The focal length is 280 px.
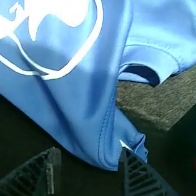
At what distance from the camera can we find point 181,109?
0.255m

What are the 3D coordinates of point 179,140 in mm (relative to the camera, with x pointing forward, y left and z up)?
(260, -74, -39)

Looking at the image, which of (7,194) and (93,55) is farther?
(93,55)

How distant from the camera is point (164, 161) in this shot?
26.2 cm

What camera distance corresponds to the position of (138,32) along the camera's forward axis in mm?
226

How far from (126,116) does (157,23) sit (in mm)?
80

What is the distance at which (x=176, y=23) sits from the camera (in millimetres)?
228

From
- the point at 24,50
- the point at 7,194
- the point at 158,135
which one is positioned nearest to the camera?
the point at 7,194

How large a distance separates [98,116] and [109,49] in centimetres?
5.0

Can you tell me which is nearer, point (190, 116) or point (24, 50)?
point (24, 50)

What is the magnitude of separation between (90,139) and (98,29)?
0.082 meters

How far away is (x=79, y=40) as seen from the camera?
0.206 meters

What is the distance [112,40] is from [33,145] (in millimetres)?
114

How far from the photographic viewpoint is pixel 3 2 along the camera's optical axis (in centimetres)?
19.0

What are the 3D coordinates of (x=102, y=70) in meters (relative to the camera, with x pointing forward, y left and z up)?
(0.209, -0.003, 0.020)

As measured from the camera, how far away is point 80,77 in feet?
0.685

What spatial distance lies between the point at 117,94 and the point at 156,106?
0.037 m

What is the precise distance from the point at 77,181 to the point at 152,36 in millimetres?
143

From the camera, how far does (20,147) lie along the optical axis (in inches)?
9.62

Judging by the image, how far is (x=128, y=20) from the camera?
0.207 m

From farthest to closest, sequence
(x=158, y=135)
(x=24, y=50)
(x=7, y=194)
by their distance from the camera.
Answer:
(x=158, y=135) > (x=24, y=50) > (x=7, y=194)

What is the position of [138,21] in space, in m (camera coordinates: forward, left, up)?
(0.223, -0.031, 0.058)
